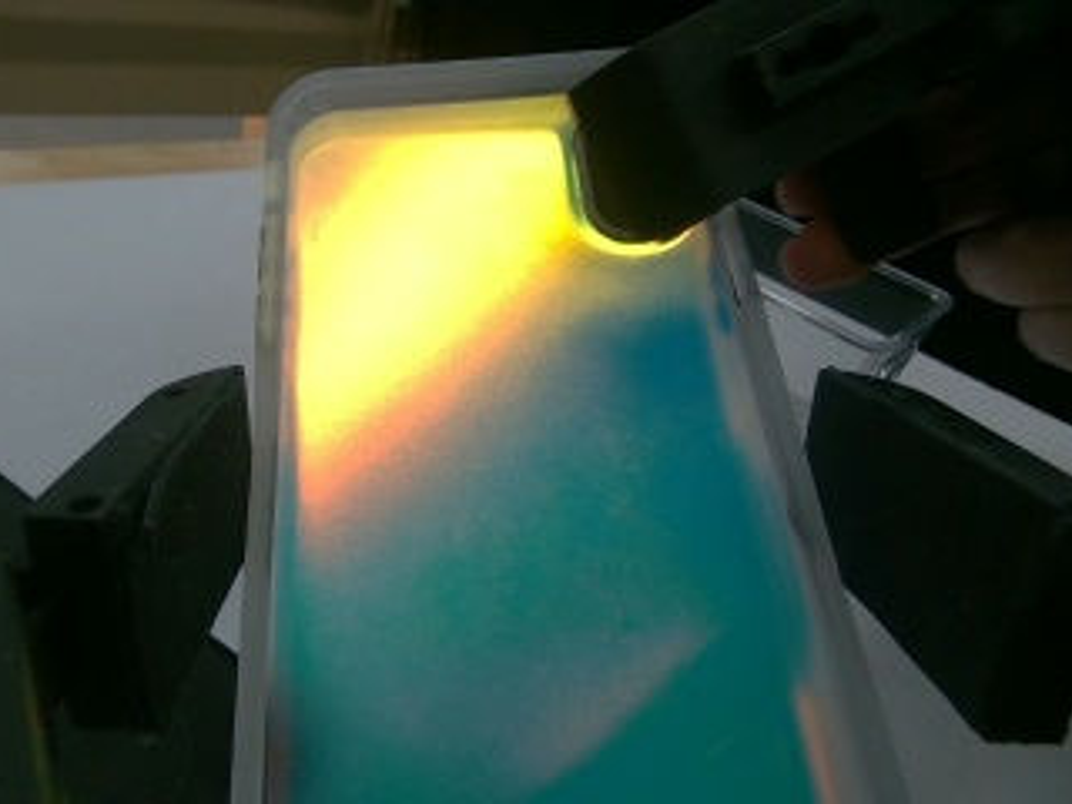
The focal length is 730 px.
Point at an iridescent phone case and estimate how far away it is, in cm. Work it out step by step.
Pixel: (547, 628)
Edges: (257, 431), (793, 428)
Size in the image = √((793 − 257)² + (431 − 428)²) = 536 px
True size ≈ 6.8 cm
Distance = focal length × true size ÷ size in the image = 730 × 6.8 ÷ 536 = 9.3 cm
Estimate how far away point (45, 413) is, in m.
0.232
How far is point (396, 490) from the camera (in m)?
0.092
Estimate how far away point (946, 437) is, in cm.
7.3
